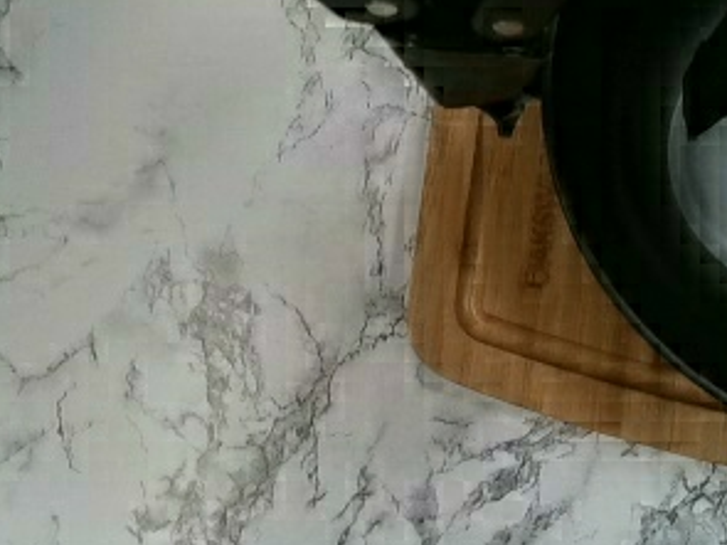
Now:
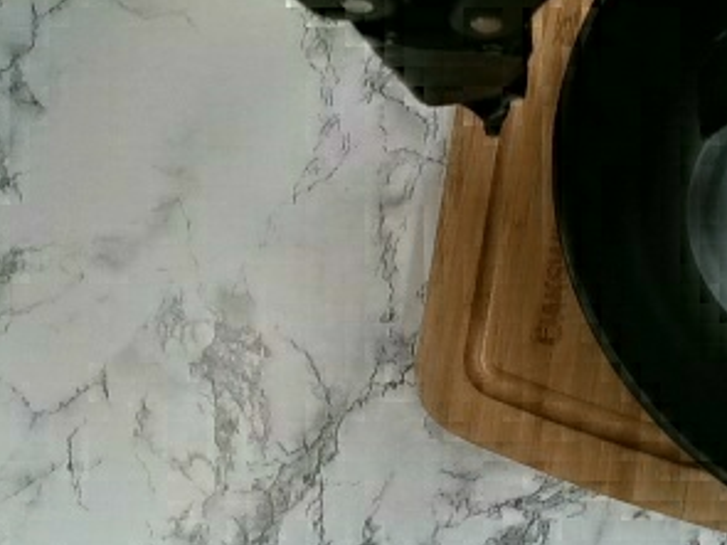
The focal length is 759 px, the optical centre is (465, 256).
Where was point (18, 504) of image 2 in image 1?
[9, 470]
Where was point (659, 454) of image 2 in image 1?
[646, 391]
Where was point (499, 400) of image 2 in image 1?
[488, 344]
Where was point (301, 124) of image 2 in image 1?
[284, 82]
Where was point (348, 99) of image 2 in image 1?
[330, 57]
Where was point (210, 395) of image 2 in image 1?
[201, 354]
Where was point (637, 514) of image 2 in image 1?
[625, 452]
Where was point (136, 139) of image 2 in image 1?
[117, 102]
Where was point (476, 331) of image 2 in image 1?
[466, 278]
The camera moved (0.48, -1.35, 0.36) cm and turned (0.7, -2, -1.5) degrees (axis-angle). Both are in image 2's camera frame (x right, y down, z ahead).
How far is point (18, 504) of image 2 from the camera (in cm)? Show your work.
In image 1: (9, 470)
Lens distortion: small
Without the rotation = (9, 470) rotated by (-0.7, 2, 1.5) degrees = (37, 464)
Shift in y = 464 − 504 = -40 px
Pixels from centre = 464 − 256 = 208 px
Depth = (focal length × move down − pixels from centre × move ahead) / shift = (759 × (-1.35) − 208 × 0.36) / (-40) = (-1024.65 − 74.88) / (-40) = -1099.53 / (-40) = 27.5 cm
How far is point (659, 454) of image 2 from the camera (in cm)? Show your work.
In image 1: (646, 391)
Lens distortion: small
Without the rotation = (646, 391) rotated by (-0.7, 2, 1.5) degrees = (671, 407)
Shift in y = 407 − 454 = -47 px
Pixels from centre = 407 − 256 = 151 px
Depth = (focal length × move down − pixels from centre × move ahead) / shift = (759 × (-1.35) − 151 × 0.36) / (-47) = (-1024.65 − 54.36) / (-47) = -1079.01 / (-47) = 23.0 cm
